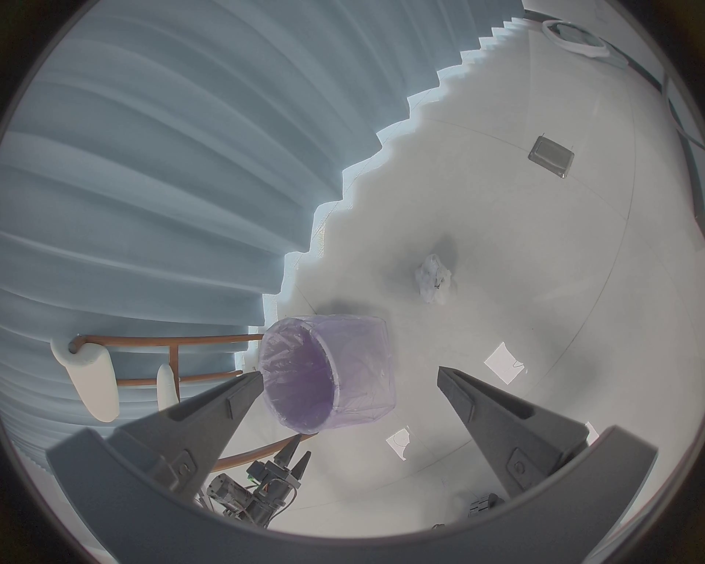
Question: Compute the depth difference, pixel x=304, y=135 minus pixel x=213, y=167. A rough figure will do. Tell me briefly.
Answer: Around 98 mm, I think.

Question: Let me know how far beyond pixel x=273, y=131 pixel x=228, y=273 sits along the viewing direction. A rough figure will do. Answer in a sentence.
Answer: That's about 162 mm.

Question: Could you estimate how far pixel x=510, y=197 is from the camera? A rough figure will do. Answer in a sentence.
Answer: Pixel x=510, y=197 sits about 376 mm away.

